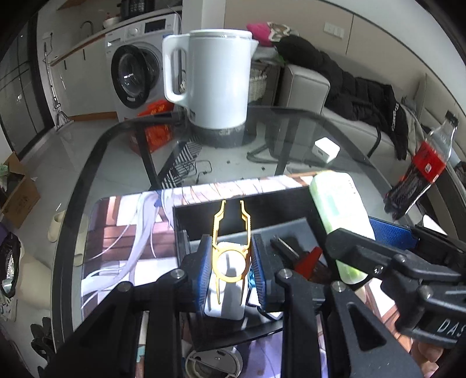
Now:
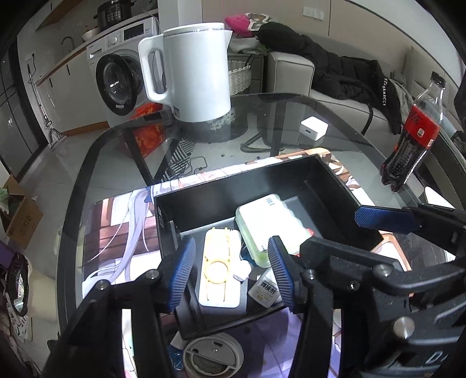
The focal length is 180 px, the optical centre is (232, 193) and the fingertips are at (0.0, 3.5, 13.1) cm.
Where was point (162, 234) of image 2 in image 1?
[178, 242]
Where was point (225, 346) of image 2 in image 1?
[227, 355]
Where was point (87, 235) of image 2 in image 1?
[90, 231]
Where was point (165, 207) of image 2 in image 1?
[181, 217]
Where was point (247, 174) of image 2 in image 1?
[266, 195]
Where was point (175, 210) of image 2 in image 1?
[189, 221]
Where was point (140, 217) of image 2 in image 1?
[149, 221]
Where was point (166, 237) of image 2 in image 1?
[180, 245]
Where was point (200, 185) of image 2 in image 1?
[220, 201]
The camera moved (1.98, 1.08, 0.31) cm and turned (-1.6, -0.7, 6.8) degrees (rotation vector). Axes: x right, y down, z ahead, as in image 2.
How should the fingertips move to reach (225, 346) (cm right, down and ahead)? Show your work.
In image 1: (227, 355)
Lens distortion: too large to triangulate
Estimated depth ≈ 11.3 cm
Right of the camera ≈ -0.6 cm
Down from the camera ≈ 13.3 cm
Offset = (right, down, depth) - fingertips = (-0.6, 13.3, 11.3) - (0.0, 3.5, 13.1) = (-0.6, 9.8, -1.8) cm
Would the fingertips close on that exact spot? no
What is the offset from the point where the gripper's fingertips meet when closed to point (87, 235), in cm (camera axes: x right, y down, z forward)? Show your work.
In image 1: (90, 231)
Lens distortion: too large to triangulate
Estimated depth ≈ 19.5 cm
Right of the camera ≈ -21.4 cm
Down from the camera ≈ 6.2 cm
Offset = (right, down, depth) - fingertips = (-21.4, 6.2, 19.5) - (0.0, 3.5, 13.1) = (-21.4, 2.7, 6.4) cm
Would the fingertips close on that exact spot? no
